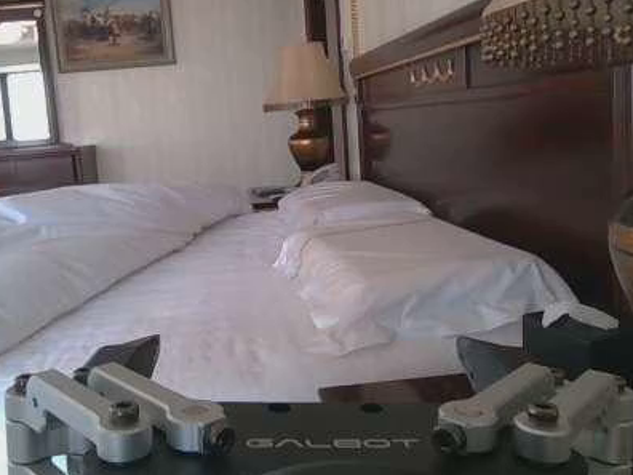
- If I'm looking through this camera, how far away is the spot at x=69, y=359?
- 1.07 metres.
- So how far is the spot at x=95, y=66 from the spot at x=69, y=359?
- 3.50 metres.
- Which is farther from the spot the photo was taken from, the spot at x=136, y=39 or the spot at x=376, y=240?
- The spot at x=136, y=39.
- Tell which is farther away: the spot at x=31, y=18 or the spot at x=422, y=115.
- The spot at x=31, y=18.
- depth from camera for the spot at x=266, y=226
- 2.25 metres.
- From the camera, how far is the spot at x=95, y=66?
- 4.10 metres.
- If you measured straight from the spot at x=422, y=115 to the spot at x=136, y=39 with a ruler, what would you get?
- 2.86 metres.
